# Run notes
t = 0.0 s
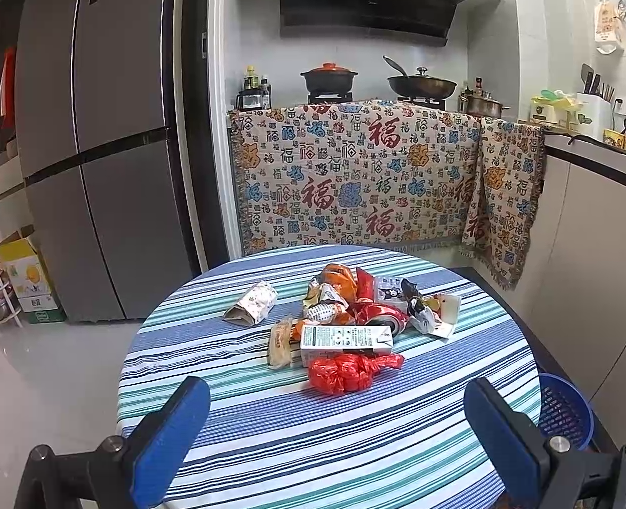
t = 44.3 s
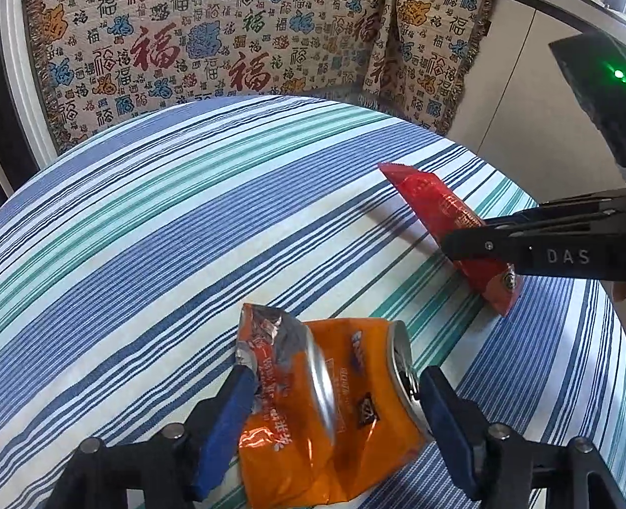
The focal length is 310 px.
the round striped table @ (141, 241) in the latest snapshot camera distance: 20.3 centimetres
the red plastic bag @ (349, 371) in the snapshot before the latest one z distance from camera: 33.9 centimetres
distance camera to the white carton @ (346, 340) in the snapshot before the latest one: 36.7 centimetres
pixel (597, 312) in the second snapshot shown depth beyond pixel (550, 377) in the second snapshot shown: 4.2 centimetres
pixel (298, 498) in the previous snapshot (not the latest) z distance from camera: 22.6 centimetres
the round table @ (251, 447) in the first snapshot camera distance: 28.1 centimetres
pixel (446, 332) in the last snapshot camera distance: 18.3 centimetres
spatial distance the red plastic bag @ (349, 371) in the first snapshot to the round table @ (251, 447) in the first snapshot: 14.3 centimetres
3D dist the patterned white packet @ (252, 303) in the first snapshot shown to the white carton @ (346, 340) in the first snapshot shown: 17.1 centimetres
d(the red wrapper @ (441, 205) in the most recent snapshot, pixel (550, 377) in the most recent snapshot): 15.5 centimetres
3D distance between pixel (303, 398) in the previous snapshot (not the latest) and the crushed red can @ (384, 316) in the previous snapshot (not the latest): 15.6 centimetres
